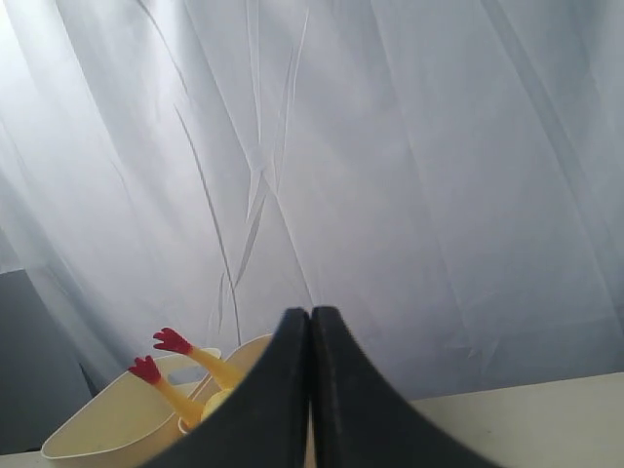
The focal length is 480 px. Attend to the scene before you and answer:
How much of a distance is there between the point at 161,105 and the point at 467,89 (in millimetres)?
514

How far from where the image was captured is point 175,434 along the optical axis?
569 millimetres

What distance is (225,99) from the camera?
0.816 metres

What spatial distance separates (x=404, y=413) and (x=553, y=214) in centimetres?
74.3

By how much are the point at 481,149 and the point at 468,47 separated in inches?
5.89

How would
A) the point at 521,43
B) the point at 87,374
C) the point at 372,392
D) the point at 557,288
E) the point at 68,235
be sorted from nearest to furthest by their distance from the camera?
the point at 372,392 → the point at 521,43 → the point at 557,288 → the point at 68,235 → the point at 87,374

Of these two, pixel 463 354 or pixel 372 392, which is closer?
pixel 372 392

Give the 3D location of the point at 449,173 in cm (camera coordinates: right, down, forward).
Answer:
(21.7, -6.3, 75.0)

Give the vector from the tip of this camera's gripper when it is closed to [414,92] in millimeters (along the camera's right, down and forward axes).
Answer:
(159, -217, 613)

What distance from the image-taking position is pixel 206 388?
0.632m

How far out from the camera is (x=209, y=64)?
808 mm

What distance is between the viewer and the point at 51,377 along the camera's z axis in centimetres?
126.0

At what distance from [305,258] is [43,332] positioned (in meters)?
0.786

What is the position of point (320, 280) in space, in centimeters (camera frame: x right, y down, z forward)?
(1.8, 11.9, 85.7)

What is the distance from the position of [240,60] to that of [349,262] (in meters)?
0.385

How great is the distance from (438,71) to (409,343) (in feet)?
1.494

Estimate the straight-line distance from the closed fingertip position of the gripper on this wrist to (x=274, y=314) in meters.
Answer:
0.799

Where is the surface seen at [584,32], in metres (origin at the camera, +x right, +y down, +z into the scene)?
(0.371, -0.245, 0.657)

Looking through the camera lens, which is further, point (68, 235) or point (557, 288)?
point (68, 235)

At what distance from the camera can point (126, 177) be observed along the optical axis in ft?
2.980

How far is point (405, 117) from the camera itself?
746 mm

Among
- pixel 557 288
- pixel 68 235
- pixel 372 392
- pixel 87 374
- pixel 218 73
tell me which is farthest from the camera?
pixel 87 374

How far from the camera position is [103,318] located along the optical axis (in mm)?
1049

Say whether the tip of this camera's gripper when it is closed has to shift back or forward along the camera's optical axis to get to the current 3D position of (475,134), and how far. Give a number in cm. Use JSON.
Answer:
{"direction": "forward", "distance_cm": 60.6}

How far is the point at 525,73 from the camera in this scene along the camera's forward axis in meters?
0.689

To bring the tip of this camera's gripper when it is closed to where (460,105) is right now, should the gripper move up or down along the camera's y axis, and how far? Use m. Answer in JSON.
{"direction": "up", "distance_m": 0.193}

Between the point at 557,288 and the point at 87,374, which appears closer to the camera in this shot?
the point at 557,288
